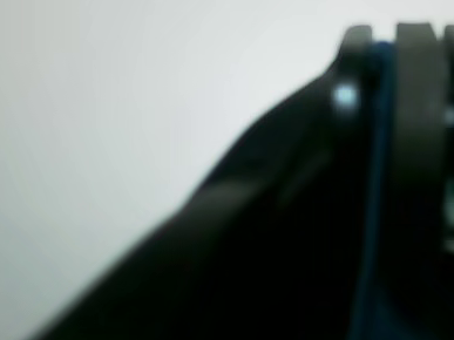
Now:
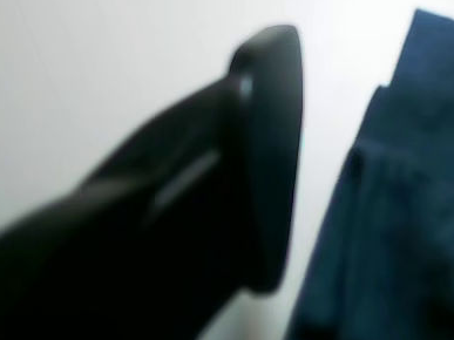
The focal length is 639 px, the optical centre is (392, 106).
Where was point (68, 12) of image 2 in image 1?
out of view
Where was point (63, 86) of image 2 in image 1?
out of view
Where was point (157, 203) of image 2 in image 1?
on the gripper
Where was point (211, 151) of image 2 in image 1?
on the gripper
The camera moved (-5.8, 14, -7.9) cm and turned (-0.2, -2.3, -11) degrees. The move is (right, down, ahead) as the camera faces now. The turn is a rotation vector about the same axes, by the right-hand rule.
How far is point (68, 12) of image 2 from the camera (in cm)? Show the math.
Same point in image 1: out of view, so can't triangulate
Estimated depth: about 19.0 cm
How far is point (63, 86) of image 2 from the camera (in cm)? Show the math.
Same point in image 1: out of view, so can't triangulate
Estimated depth: about 18.2 cm
